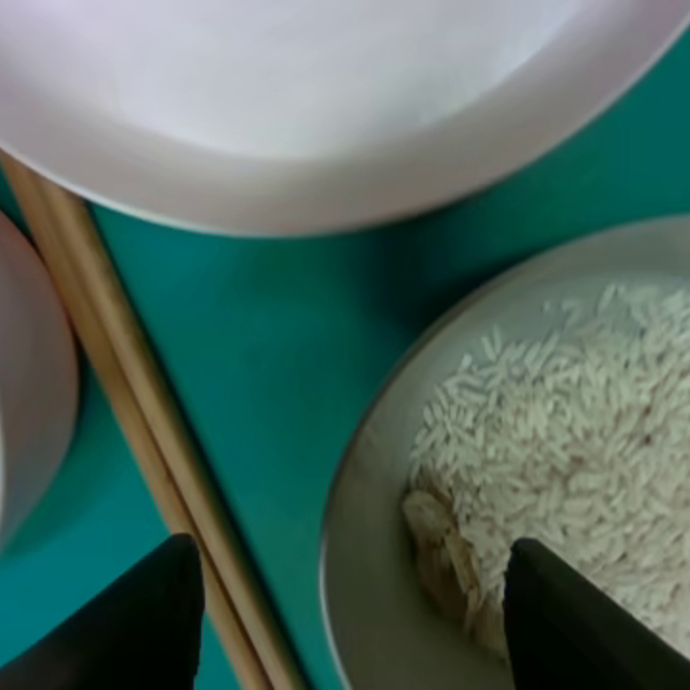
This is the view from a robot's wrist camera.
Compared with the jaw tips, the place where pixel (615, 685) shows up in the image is lower.
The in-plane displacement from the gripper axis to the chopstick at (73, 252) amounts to 6.4 cm to the left and 3.1 cm up.
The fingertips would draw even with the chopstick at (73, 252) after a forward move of 6.7 cm.
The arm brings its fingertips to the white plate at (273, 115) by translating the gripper 1.7 cm to the left, 6.0 cm up and 6.9 cm forward.
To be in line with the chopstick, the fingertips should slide 6.4 cm to the left.
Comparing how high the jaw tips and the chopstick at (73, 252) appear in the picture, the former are lower.
